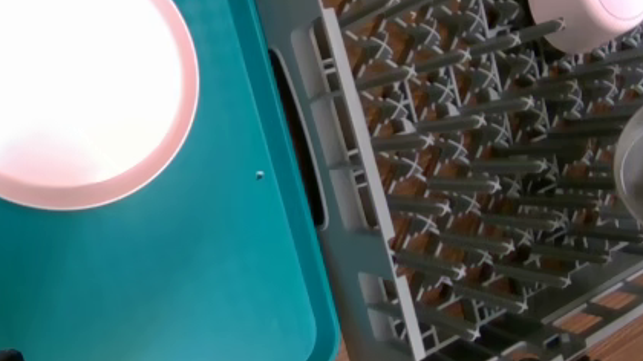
- estimated depth of the spot at (205, 351): 39.1 cm
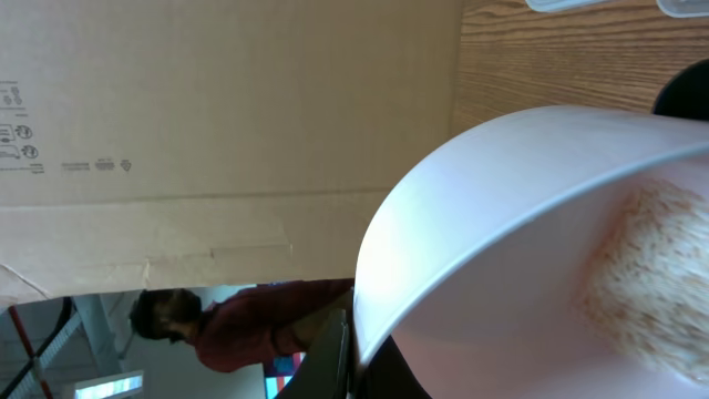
- estimated depth of the spot at (94, 146): 44.3 cm
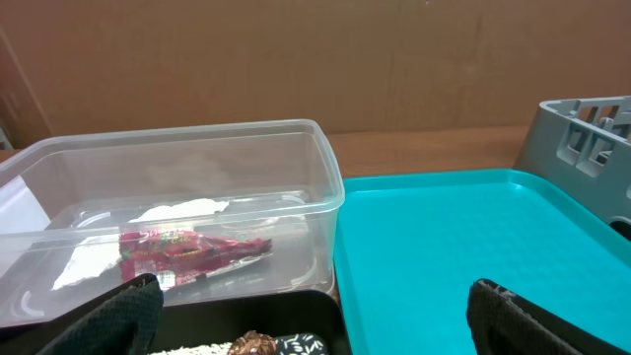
- estimated depth of the spot at (557, 195): 40.2 cm
